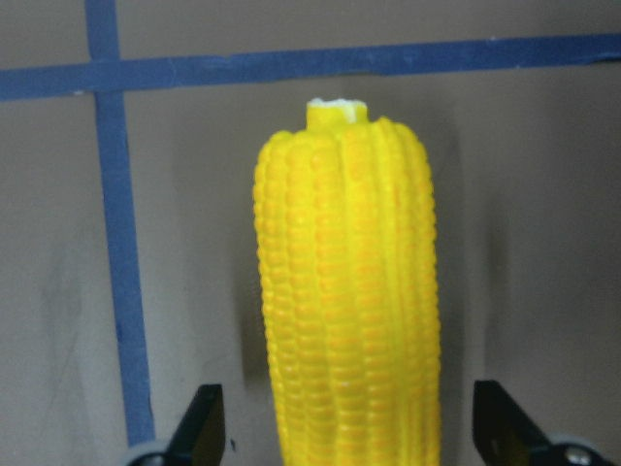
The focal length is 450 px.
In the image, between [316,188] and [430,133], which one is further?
[430,133]

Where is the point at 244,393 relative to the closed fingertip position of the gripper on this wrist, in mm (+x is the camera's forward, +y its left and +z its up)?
(0, 36, 1)

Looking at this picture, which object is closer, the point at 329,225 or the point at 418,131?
the point at 329,225

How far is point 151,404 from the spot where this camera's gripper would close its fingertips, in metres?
0.069

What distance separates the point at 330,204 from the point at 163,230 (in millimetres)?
70

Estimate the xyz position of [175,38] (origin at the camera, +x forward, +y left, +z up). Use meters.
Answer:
(0.147, 0.045, 0.064)

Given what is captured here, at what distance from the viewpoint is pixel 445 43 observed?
0.486 ft

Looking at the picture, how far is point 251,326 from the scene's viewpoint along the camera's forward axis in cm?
15.8

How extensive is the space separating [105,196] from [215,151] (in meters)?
0.040

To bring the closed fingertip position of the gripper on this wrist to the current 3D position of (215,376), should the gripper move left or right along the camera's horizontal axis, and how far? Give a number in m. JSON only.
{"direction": "left", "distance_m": 0.046}

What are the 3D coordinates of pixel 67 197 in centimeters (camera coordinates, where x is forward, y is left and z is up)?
(15.2, 8.3, 1.3)

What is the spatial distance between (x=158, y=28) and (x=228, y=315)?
0.098 m

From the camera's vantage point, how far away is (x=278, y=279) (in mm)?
118

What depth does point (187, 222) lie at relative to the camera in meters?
0.154

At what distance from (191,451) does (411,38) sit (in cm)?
13.9

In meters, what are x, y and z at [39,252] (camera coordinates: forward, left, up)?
(0.154, 0.093, -0.006)

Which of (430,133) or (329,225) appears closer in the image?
(329,225)

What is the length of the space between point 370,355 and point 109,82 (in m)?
0.120

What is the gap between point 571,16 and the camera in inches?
5.84

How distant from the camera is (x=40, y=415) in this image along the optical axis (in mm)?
160

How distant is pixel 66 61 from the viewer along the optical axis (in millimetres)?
147

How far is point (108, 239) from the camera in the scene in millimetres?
154

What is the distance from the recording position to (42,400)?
160 mm

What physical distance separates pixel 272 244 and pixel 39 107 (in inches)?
3.80

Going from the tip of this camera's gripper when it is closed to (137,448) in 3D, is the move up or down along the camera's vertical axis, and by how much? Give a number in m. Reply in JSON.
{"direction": "down", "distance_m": 0.019}
